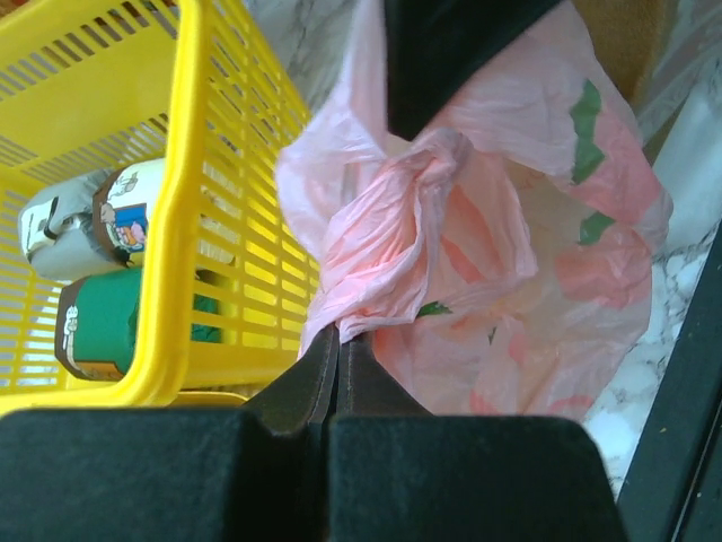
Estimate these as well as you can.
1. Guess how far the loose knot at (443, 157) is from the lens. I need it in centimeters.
13.3
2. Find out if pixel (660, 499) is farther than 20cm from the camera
yes
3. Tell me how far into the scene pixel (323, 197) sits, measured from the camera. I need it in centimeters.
14.4
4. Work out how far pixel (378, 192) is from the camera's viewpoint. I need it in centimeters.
13.0
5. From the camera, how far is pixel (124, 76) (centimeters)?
40.0
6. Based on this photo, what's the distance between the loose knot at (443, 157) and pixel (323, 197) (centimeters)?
4.0
